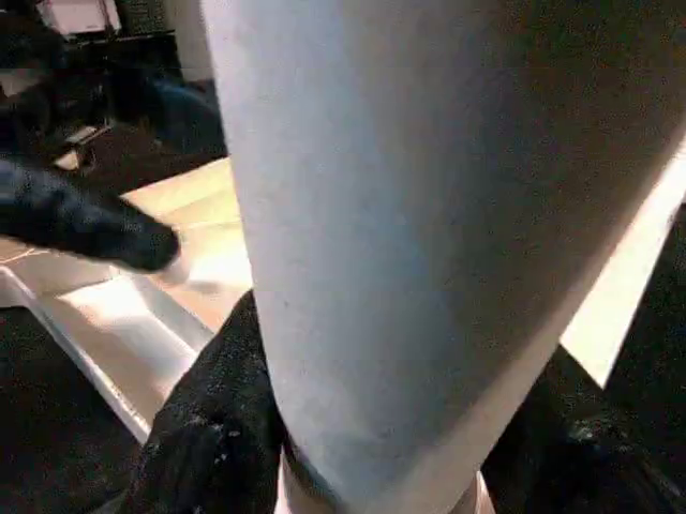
Q1. Tell me the distance from the viewpoint to the spot at column 577, row 24. I need it in cm.
A1. 3.3 centimetres

Q2. What is the distance between the camera and the spot at column 374, row 19? I need it in cm.
A2. 3.4 centimetres

Q3. Between the spot at column 577, row 24 and the spot at column 374, row 19, how far is it? I need it in cm.
A3. 1.6 centimetres

Q4. I'd like the distance from the camera to the spot at column 450, row 29. I need it in cm.
A4. 3.3 centimetres

